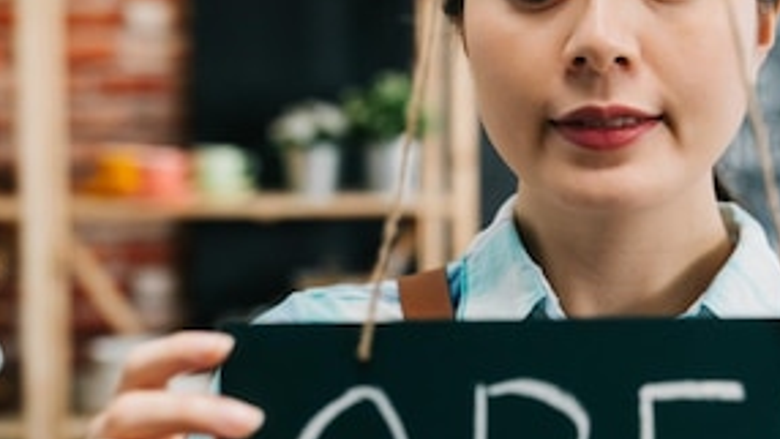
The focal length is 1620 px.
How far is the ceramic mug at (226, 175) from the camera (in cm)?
388.3
